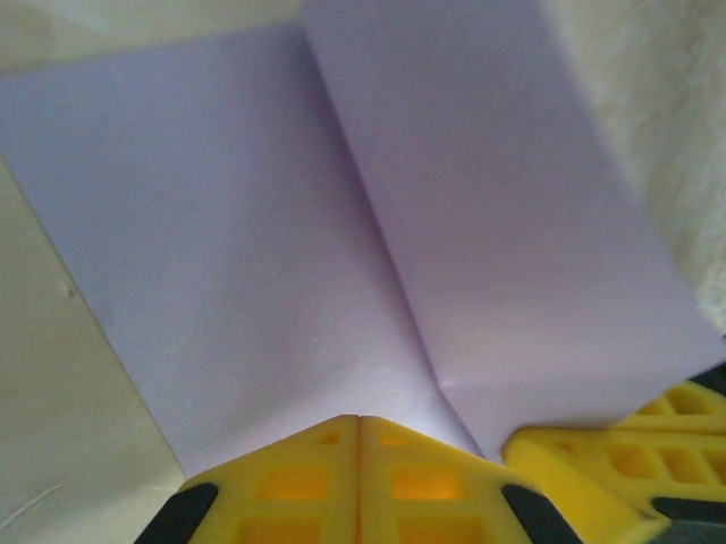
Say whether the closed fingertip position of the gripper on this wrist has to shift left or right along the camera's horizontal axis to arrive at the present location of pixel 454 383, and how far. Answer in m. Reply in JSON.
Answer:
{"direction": "right", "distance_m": 0.029}

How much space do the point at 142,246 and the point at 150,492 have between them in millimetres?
52

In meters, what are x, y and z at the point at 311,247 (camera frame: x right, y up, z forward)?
(-0.009, 0.006, 0.093)

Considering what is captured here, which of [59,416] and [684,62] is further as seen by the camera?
[684,62]

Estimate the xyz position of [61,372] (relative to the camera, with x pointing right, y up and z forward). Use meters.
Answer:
(-0.048, -0.016, 0.072)

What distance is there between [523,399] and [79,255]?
0.375ft

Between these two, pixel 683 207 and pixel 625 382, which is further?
pixel 683 207

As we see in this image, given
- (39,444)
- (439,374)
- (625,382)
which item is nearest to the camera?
(39,444)

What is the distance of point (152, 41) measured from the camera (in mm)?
65

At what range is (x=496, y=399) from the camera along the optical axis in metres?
0.131

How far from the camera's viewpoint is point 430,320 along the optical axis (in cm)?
12.4

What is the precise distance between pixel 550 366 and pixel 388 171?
0.068m

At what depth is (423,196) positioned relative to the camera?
107 mm

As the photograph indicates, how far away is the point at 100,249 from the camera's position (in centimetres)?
7.0

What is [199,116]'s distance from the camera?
7.2cm

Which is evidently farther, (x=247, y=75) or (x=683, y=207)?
(x=683, y=207)

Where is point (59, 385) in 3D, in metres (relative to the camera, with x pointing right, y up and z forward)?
(-0.049, -0.018, 0.073)

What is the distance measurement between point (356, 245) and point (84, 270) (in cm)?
5.3

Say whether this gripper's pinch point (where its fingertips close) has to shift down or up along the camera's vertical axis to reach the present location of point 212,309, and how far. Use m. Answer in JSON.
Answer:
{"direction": "up", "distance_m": 0.028}

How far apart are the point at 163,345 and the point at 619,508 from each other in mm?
112

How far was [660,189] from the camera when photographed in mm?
190

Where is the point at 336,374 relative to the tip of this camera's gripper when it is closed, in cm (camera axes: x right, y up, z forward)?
(-0.6, 1.0, 1.6)

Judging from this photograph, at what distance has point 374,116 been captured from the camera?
92mm

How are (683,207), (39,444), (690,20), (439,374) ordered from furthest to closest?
1. (683,207)
2. (690,20)
3. (439,374)
4. (39,444)

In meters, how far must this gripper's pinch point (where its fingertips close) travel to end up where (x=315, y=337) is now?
0.024

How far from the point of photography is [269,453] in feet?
0.243
